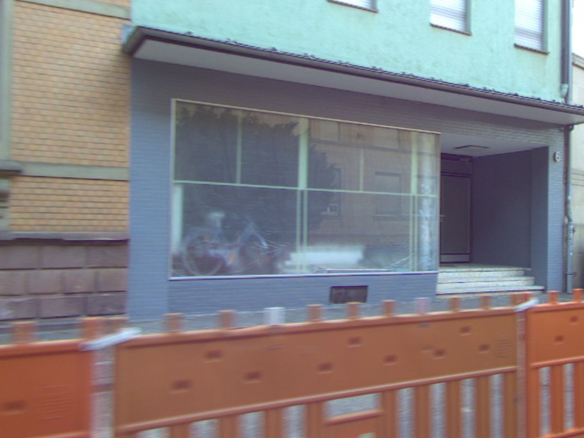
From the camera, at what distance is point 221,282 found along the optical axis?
29.5 ft

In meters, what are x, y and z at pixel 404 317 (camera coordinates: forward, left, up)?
(9.02, -1.79, -1.49)

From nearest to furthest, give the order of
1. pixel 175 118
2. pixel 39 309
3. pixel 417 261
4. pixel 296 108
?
pixel 39 309, pixel 175 118, pixel 296 108, pixel 417 261

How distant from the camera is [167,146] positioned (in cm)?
863

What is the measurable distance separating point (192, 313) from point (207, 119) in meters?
2.78

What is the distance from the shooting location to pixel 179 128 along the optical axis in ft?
28.7

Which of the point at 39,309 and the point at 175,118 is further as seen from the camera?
the point at 175,118

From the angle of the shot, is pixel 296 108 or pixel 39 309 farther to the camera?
pixel 296 108

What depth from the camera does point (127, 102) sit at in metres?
8.39

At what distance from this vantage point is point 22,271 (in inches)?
307

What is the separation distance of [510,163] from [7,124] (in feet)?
33.2

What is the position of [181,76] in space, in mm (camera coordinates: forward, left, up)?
(8697, 1600, 2013)

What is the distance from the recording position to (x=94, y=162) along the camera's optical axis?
8.19 meters

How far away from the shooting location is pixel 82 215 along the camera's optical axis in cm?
816

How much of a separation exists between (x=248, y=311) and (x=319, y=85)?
374cm

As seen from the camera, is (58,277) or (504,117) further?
(504,117)

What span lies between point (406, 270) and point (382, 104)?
2923 millimetres

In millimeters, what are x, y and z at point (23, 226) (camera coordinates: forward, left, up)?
(7823, 3439, -90)

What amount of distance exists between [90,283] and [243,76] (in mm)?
3715

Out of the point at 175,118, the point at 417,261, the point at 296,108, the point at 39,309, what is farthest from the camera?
the point at 417,261

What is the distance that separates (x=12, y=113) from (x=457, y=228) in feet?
33.1

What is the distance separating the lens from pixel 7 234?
7.66 meters

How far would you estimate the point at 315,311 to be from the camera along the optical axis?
9.32 metres
